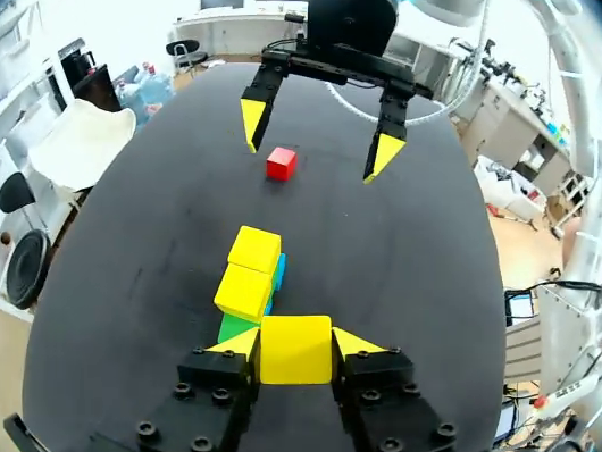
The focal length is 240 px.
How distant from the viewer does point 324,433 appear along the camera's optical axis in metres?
0.164

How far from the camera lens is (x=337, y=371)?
0.080 m

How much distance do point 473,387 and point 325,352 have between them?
26.7 centimetres

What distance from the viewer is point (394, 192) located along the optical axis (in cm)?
33.3

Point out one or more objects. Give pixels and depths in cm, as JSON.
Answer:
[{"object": "stacked yellow cubes", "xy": [248, 273], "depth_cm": 15.9}]

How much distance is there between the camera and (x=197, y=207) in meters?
0.288

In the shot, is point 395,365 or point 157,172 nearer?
point 395,365

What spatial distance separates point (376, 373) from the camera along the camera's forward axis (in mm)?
62

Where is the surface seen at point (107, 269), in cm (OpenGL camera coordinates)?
(-24.6, -5.1, -22.7)

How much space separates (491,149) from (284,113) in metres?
1.860

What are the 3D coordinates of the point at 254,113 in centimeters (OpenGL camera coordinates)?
(-3.4, 8.6, -16.5)

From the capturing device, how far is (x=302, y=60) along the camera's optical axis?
17.3 centimetres

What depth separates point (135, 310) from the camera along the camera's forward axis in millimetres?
208

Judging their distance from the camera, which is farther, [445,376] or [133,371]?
[445,376]

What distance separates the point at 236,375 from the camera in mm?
62

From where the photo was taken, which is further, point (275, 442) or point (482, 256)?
point (482, 256)

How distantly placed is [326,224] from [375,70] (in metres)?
0.184

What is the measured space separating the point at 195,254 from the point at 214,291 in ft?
0.163
